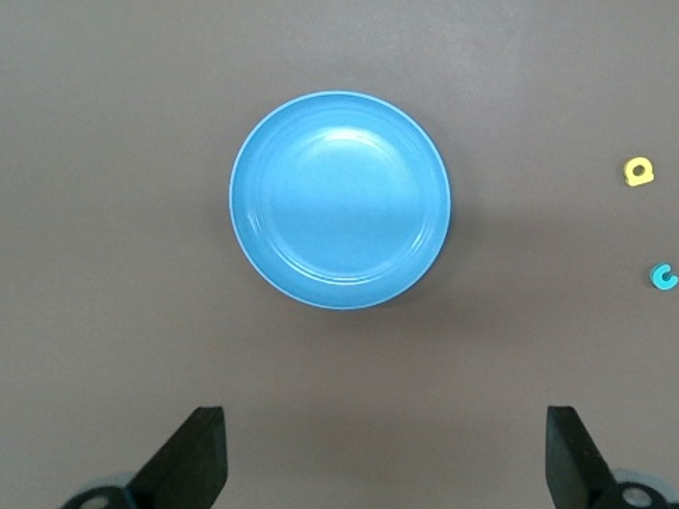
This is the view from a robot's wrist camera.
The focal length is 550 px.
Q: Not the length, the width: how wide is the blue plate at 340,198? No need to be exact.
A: Approx. 20 centimeters
